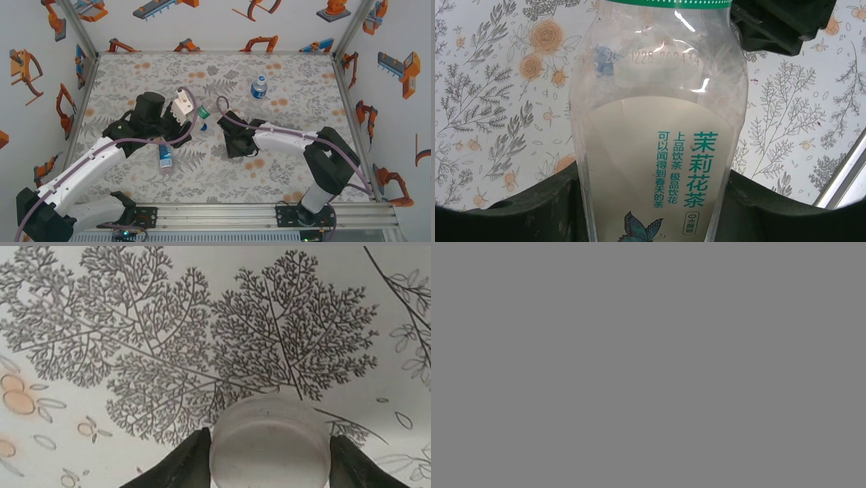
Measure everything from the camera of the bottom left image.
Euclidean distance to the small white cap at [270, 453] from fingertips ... 1.1 centimetres
